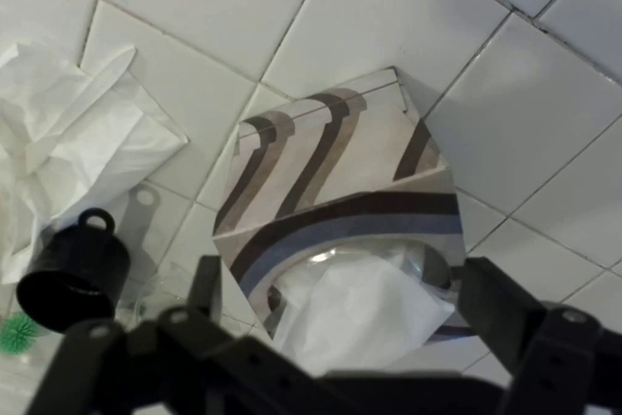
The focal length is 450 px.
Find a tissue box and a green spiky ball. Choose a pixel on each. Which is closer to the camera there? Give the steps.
Tissue box: pixel (339, 179), depth ≈ 20.7 cm
Green spiky ball: pixel (18, 330), depth ≈ 44.2 cm
Compare the depths: 20.7 < 44.2
Closer: tissue box
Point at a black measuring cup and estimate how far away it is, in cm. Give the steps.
Pixel: (70, 287)
Opposite edges: (44, 326), (114, 235)
Size in the image = sqrt((114 - 44)^2 + (326 - 235)^2) = 115 px
Real size ≈ 9.6 cm
Distance = focal length * real size / size in the image = 450 * 9.6 / 115 = 37.6 cm
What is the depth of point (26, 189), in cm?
34.6
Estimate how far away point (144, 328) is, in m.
0.118
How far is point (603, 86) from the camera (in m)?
0.290
